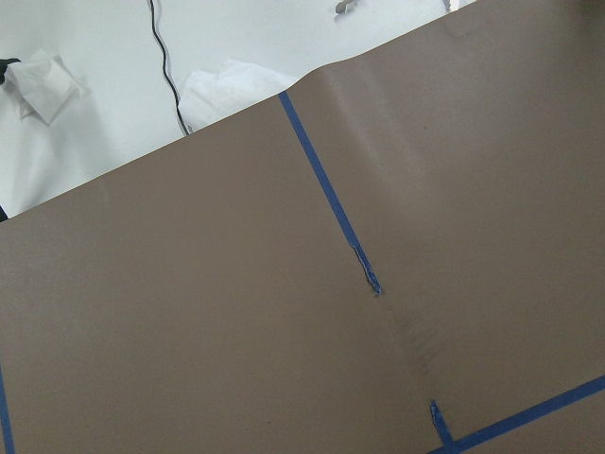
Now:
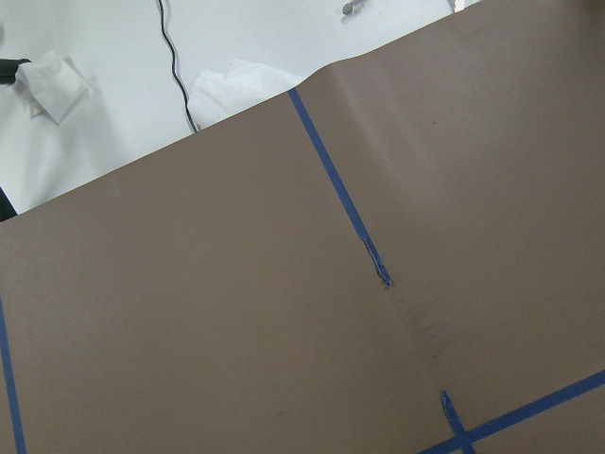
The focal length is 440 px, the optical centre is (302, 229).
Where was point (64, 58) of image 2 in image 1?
[54, 57]
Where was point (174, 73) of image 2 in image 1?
[165, 73]
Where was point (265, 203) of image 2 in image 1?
[255, 209]
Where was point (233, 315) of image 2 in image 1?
[223, 322]
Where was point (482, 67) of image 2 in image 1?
[475, 71]
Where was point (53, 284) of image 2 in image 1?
[42, 290]
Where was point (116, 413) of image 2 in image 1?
[106, 421]
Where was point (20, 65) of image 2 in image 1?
[9, 65]
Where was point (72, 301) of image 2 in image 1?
[61, 307]
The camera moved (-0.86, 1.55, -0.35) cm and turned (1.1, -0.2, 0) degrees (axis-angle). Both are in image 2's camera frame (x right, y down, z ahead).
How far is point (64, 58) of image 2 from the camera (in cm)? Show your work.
In image 1: (54, 57)
Lens distortion: small
Without the rotation = (54, 57) rotated by (-1.1, 0.2, 0) degrees = (58, 67)
Disparity in y = 67 − 58 = 9 px, too small to triangulate
Depth ≈ 72.8 cm
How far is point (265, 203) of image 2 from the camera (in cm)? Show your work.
In image 1: (255, 209)
Lens distortion: small
Without the rotation = (255, 209) rotated by (-1.1, 0.2, 0) degrees = (257, 217)
Disparity in y = 217 − 203 = 14 px
Pixels from centre = 217 − 229 = -12 px
Depth = (focal length × move down − pixels from centre × move ahead) / disparity = (440 × 1.55 − (-12) × (-0.35)) / 14 = (682 − 4.2) / 14 = 677.8 / 14 = 48.4 cm
